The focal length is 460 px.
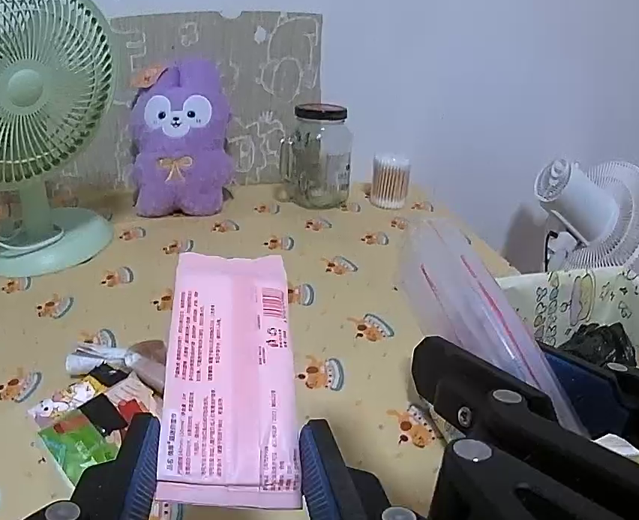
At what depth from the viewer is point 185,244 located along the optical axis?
1.730 ft

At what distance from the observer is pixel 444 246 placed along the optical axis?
145mm

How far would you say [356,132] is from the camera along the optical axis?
752 mm

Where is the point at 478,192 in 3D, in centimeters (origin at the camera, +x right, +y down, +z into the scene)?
(31.9, -13.6, 87.6)

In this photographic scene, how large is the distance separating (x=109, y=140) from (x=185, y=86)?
15.2 cm

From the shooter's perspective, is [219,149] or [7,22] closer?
[7,22]

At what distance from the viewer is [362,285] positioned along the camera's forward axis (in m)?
0.47

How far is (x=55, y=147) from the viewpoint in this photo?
39.4cm

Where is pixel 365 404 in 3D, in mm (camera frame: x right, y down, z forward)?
(35, 101, 316)

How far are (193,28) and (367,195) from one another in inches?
14.56

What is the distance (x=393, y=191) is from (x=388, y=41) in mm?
258

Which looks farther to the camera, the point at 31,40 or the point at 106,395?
the point at 31,40

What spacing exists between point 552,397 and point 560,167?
0.77 metres

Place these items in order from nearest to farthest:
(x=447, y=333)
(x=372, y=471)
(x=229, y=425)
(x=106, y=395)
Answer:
1. (x=229, y=425)
2. (x=447, y=333)
3. (x=106, y=395)
4. (x=372, y=471)

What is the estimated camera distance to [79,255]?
477mm

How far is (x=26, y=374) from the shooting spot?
30.3cm

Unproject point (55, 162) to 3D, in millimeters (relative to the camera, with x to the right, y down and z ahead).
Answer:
(-265, -107, 412)

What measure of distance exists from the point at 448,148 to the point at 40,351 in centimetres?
73.4

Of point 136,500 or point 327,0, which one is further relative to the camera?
point 327,0

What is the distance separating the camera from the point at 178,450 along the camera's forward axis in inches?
4.29

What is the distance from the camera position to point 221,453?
0.11 metres

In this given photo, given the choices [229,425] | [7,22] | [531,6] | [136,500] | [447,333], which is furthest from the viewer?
[531,6]

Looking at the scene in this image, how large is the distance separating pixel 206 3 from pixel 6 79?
36.6cm
